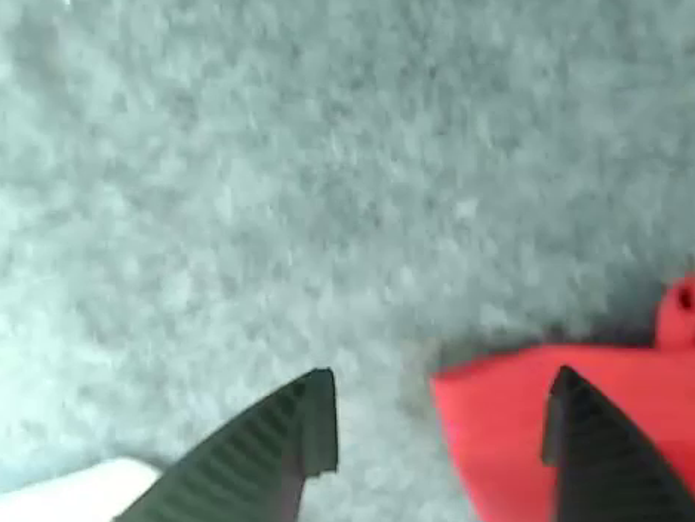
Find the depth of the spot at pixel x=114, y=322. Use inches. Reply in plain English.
In camera coordinates, the spot at pixel x=114, y=322 has a depth of 5.8 inches.
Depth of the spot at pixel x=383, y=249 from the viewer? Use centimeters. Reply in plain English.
The distance between the lens and the spot at pixel x=383, y=249 is 14.0 centimeters.
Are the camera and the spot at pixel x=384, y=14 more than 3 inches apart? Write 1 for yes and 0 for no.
1
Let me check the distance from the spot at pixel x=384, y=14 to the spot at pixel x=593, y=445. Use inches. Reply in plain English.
As the crow flies, the spot at pixel x=384, y=14 to the spot at pixel x=593, y=445 is 3.2 inches.
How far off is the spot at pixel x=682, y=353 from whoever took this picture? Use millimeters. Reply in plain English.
Relative to the camera, the spot at pixel x=682, y=353 sits at a depth of 139 millimeters.
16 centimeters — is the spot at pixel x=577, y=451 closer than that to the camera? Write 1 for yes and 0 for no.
1
